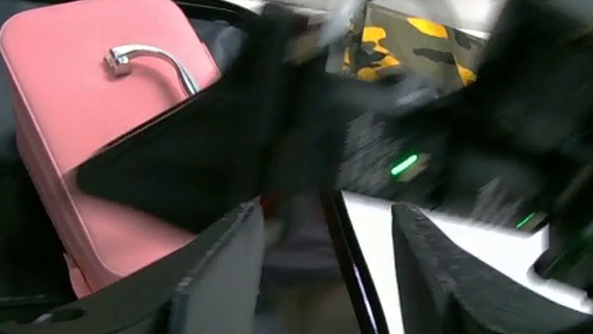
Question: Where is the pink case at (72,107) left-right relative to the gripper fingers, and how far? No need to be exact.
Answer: 16 centimeters to the left

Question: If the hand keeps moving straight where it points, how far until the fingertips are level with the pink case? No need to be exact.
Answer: 14 centimeters

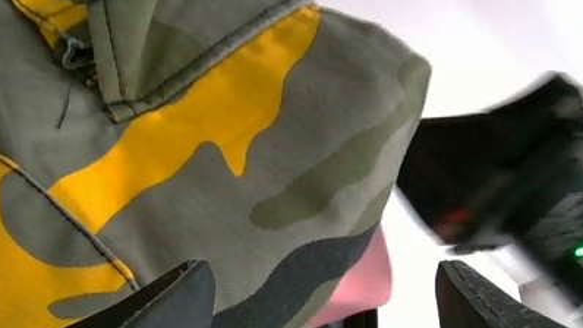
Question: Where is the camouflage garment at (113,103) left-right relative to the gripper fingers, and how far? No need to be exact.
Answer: 7 centimeters to the left

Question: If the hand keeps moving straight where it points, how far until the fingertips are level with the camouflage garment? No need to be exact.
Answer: 8 centimeters

